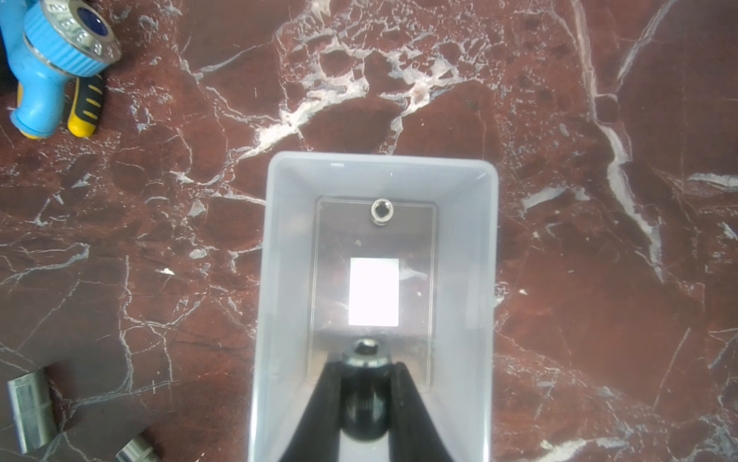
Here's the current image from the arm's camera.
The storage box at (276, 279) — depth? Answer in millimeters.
about 131 mm
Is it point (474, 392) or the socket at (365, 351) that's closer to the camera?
the socket at (365, 351)
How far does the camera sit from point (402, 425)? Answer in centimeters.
about 6.6 cm
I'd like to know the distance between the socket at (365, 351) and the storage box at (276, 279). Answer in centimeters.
about 6.5 cm
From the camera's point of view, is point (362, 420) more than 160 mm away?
no
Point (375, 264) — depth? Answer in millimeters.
about 191 mm
